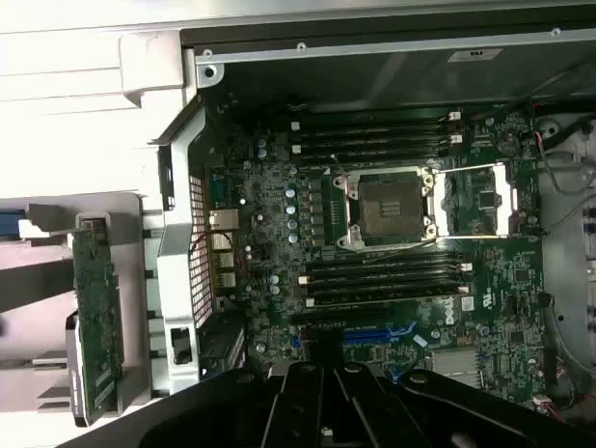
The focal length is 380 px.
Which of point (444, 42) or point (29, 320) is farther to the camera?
point (29, 320)

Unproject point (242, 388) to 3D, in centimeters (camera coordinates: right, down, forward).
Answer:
(-1.4, 4.2, 9.6)

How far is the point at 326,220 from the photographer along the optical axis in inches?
13.88

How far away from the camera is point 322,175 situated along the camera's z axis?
35.2cm

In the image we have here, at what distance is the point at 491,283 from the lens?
35.5cm

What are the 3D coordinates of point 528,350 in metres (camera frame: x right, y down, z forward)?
(0.221, 0.121, 0.356)

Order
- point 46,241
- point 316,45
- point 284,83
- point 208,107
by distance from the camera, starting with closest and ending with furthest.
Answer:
point 316,45 → point 208,107 → point 284,83 → point 46,241

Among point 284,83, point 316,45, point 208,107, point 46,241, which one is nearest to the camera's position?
point 316,45

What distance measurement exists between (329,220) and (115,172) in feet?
0.699

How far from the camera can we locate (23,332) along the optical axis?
364mm

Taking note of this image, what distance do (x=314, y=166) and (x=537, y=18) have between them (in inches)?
7.70

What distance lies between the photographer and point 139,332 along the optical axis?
0.369 meters

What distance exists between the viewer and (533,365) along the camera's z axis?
35.7 centimetres

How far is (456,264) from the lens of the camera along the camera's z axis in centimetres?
35.2

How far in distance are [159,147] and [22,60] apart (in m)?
0.268

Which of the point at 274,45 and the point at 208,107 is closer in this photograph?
the point at 274,45

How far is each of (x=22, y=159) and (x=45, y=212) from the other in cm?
7.0

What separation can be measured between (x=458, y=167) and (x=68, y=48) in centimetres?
39.0

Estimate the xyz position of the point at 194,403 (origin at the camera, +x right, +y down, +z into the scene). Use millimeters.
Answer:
(-25, 42, 89)

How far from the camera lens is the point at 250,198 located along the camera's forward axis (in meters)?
0.352

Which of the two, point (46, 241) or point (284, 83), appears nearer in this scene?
point (284, 83)

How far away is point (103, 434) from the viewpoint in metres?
0.076

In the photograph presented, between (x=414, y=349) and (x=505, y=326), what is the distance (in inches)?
3.54
